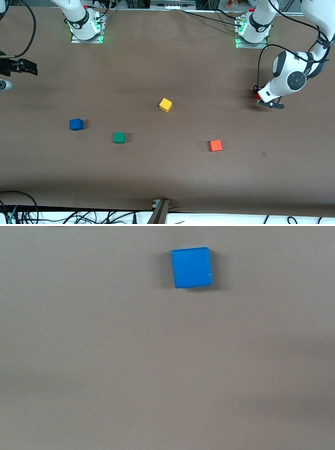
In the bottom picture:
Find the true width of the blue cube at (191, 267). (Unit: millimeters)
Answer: 54
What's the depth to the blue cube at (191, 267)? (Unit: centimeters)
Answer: 45.2
